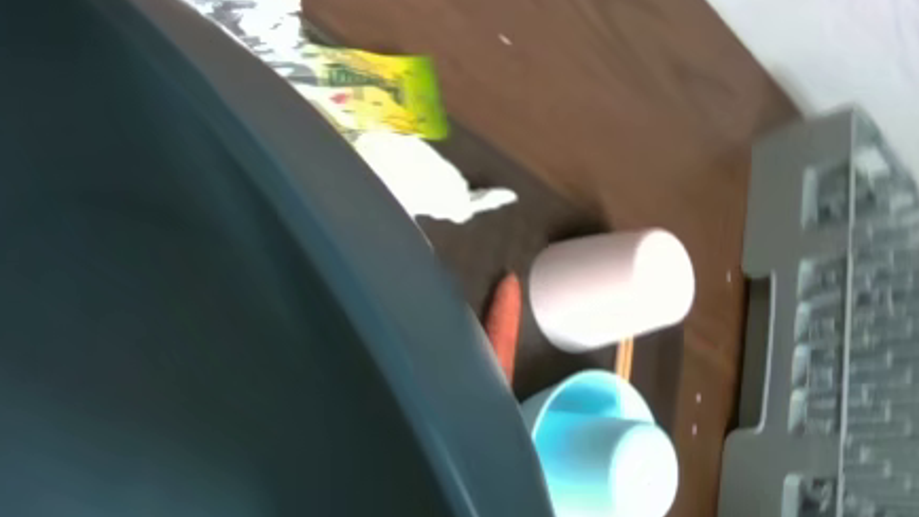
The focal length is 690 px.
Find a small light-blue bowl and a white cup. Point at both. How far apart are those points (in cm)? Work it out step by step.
Small light-blue bowl: at (593, 393), depth ≈ 42.5 cm
White cup: at (613, 280), depth ≈ 40.4 cm
Gap across the image ≈ 6.7 cm
Depth gap = 42.5 - 40.4 = 2.1 cm
Distance = sqrt(gap across the image^2 + depth gap^2) = sqrt(6.7^2 + 2.1^2) = 7.0 cm
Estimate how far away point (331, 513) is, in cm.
10.8
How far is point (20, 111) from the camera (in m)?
0.096
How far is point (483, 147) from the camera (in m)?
0.425
